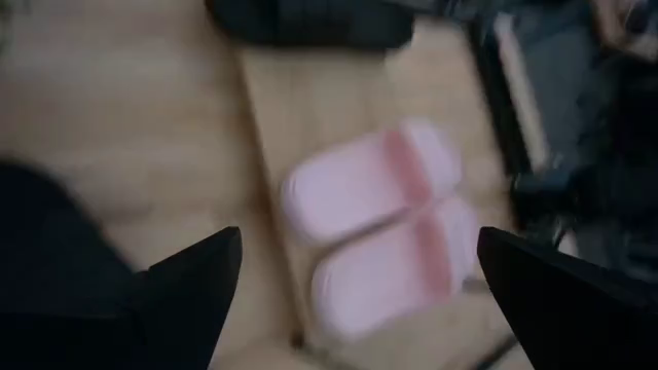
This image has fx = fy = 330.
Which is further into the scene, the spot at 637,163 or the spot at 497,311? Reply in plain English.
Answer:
Of the spot at 637,163 and the spot at 497,311, the one farther from the camera is the spot at 637,163.
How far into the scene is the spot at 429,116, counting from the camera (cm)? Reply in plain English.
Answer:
The spot at 429,116 lies at roughly 53.5cm from the camera.
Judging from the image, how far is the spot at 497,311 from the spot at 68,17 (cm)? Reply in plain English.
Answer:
The vector from the spot at 497,311 to the spot at 68,17 has a length of 66.3cm.
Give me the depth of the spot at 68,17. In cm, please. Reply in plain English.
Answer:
The camera is separated from the spot at 68,17 by 29.1cm.
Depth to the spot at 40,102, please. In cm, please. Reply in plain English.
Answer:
The camera depth at the spot at 40,102 is 27.0cm.
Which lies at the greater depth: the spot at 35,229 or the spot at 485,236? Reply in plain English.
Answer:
Comparing the spot at 485,236 and the spot at 35,229, the more distant object is the spot at 35,229.
